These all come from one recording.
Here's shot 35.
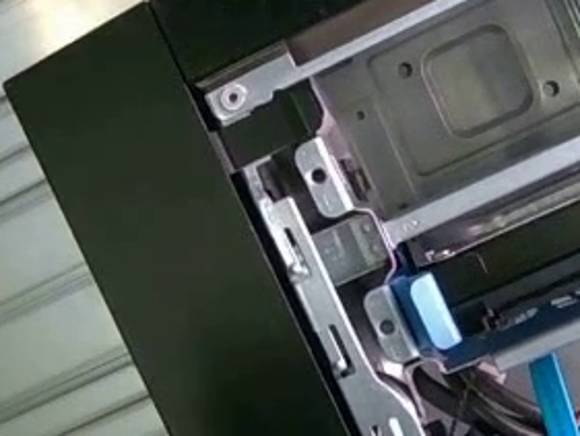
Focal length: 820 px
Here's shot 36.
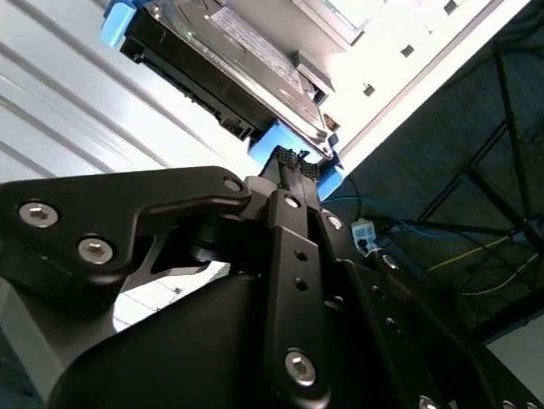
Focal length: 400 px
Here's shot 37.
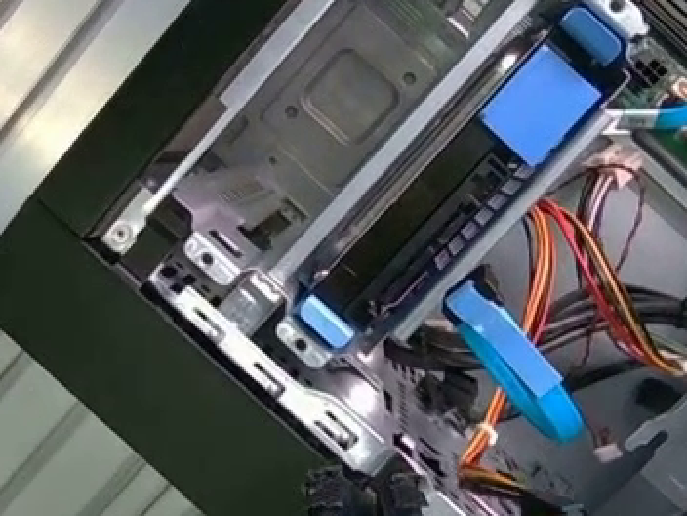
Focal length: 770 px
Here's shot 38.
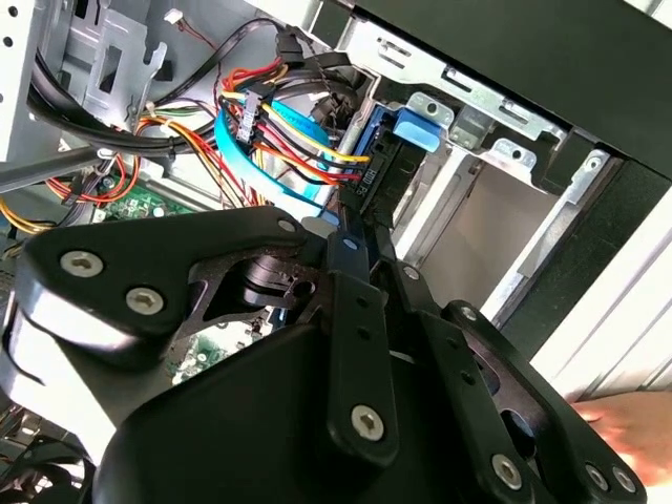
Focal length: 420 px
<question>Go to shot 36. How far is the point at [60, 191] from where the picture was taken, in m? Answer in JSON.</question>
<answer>{"result_m": 0.079}</answer>
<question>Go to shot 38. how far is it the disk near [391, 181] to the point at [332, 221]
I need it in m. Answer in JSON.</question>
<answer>{"result_m": 0.034}</answer>
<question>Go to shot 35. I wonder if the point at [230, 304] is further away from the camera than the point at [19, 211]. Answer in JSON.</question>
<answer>{"result": false}</answer>
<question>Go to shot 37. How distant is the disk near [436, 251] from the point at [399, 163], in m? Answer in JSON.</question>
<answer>{"result_m": 0.027}</answer>
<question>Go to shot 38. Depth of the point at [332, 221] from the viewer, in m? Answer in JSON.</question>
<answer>{"result_m": 0.145}</answer>
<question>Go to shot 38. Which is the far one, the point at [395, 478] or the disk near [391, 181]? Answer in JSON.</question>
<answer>{"result": "disk near [391, 181]"}</answer>
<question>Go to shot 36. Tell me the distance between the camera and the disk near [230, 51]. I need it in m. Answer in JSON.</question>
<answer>{"result_m": 0.172}</answer>
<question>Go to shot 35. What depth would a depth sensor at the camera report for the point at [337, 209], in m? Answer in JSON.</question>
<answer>{"result_m": 0.180}</answer>
